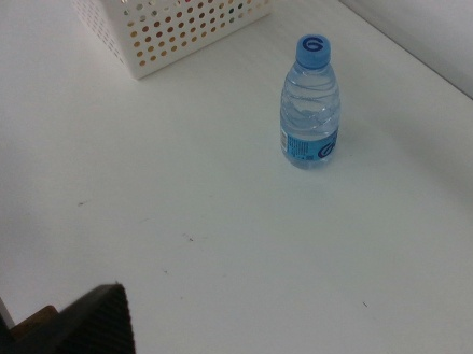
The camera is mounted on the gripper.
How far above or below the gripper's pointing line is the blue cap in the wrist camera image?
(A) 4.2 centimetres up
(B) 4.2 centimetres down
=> (A) 4.2 centimetres up
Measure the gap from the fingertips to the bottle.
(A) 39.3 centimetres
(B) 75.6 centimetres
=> (A) 39.3 centimetres
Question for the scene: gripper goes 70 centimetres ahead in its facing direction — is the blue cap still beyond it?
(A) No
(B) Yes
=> (A) No
